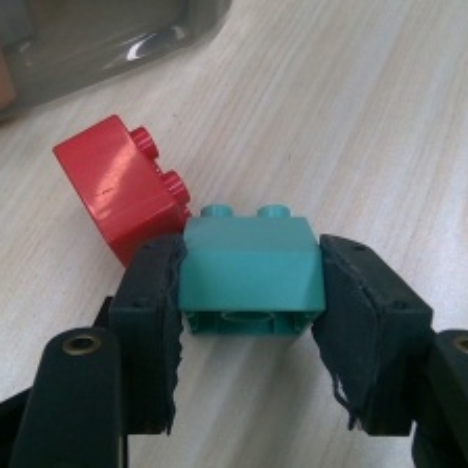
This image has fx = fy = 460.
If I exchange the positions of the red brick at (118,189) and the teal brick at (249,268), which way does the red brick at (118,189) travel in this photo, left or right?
Right.
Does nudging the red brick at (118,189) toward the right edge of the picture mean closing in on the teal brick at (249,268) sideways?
Yes.
